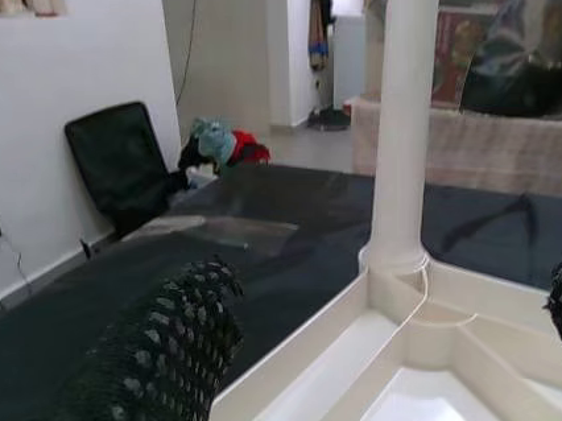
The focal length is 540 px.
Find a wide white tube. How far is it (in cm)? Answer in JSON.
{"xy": [395, 250], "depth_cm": 37.8}
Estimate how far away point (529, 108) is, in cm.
107.3
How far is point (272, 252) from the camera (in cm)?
47.9
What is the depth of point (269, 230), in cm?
52.4
